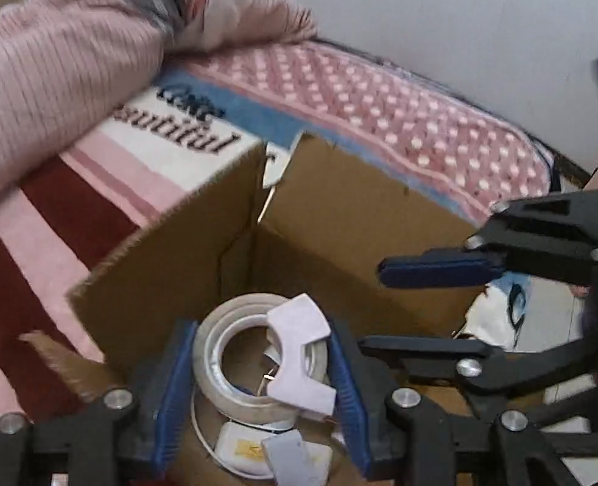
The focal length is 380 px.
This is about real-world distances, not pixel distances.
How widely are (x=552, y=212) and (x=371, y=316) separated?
0.447 ft

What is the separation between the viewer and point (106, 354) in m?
0.165

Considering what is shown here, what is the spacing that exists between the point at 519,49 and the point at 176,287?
1793 mm

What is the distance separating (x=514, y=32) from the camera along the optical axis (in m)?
1.280

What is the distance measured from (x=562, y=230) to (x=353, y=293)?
0.138 meters

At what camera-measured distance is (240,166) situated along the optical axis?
18.6 centimetres

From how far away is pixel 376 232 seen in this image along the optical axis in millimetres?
225

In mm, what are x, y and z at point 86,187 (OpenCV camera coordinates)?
(-261, -68, 406)

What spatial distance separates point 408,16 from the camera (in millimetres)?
1531

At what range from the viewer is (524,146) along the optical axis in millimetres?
569

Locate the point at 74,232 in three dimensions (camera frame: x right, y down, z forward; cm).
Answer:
(-24.5, -1.0, 35.8)

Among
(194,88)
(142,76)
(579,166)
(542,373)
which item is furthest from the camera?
(579,166)

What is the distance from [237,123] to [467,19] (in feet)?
4.889

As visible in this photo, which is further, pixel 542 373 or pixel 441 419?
pixel 542 373

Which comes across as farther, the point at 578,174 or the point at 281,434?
the point at 578,174

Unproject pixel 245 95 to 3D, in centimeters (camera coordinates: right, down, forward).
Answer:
(-8.4, -24.2, 57.7)

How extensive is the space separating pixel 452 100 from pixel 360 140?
0.935 feet

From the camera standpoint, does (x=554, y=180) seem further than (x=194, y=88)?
Yes

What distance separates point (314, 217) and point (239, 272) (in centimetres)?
7.1

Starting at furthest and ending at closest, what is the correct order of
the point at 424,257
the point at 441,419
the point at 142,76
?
the point at 142,76 → the point at 424,257 → the point at 441,419

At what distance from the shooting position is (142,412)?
2.83 inches

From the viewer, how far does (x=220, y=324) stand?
0.114 metres

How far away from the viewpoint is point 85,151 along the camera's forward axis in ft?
1.485
